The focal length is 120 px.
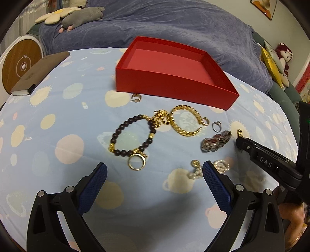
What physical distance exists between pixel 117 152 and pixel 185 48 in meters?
0.376

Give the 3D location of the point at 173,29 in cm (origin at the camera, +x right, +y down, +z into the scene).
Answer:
(12.9, -72.2, 63.2)

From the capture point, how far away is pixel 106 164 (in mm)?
133

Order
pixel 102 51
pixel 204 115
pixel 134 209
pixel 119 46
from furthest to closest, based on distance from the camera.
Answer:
pixel 119 46 > pixel 102 51 > pixel 204 115 > pixel 134 209

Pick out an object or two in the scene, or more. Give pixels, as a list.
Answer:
- dark bead bracelet (131, 138)
- chunky gold bracelet (184, 120)
- gold ring (136, 162)

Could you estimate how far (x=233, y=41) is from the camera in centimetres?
78.1

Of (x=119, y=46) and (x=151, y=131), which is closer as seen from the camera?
(x=151, y=131)

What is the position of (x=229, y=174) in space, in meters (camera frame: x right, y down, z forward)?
(0.114, 0.069, 0.153)

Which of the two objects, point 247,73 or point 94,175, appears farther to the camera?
point 247,73

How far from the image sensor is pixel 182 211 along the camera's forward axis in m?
0.117

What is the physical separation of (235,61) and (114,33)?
0.909 meters

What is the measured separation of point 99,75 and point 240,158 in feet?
1.076

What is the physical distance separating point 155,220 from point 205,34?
4.115ft

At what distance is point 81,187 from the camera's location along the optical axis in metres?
0.067

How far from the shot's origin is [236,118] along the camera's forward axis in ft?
0.749

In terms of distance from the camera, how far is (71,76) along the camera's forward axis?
0.210 m

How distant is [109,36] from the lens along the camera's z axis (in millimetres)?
571

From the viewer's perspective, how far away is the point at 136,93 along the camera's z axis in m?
0.207
